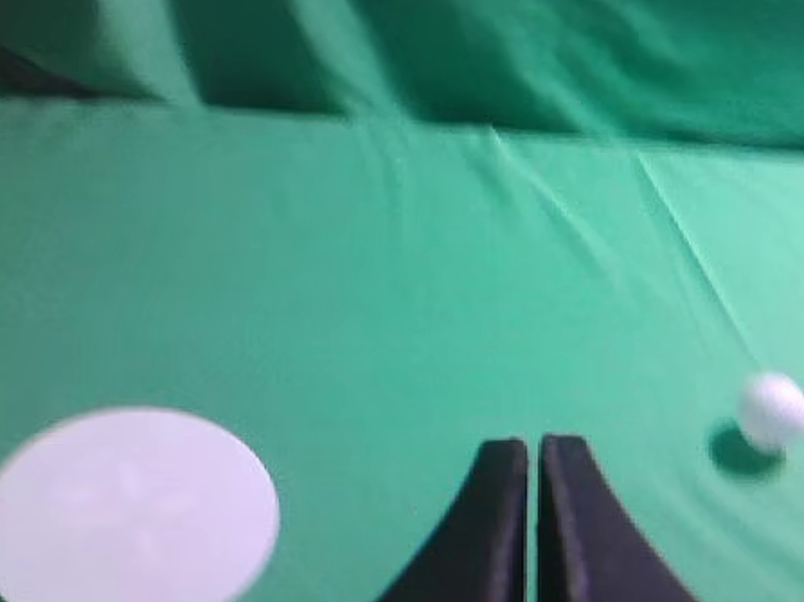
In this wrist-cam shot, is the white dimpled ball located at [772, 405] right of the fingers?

Yep.

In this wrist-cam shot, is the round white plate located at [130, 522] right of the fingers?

Nope.

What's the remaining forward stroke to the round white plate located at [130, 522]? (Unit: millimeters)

Approx. 217 millimeters.

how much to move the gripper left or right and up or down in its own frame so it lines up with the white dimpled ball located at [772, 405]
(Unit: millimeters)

Right by 132 millimeters and down by 171 millimeters.

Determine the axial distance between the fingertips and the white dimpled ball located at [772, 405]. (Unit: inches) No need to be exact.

Approx. 13 inches.

